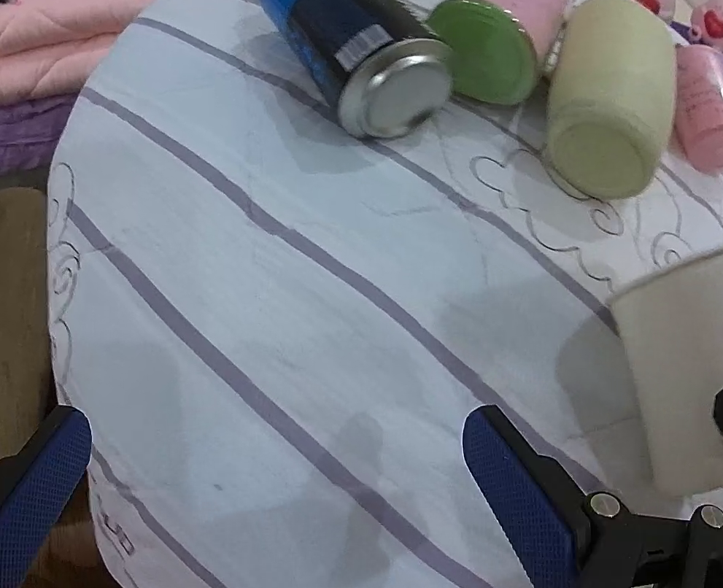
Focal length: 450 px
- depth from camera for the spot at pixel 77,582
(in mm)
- 519 mm
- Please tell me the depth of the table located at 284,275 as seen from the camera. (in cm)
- 18.0 cm
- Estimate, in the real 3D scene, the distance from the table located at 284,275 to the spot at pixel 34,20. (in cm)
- 75.1 cm
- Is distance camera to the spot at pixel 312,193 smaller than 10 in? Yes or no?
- yes
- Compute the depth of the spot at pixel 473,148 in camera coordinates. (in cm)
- 21.9 cm
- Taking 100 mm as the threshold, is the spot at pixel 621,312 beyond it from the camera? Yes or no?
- yes
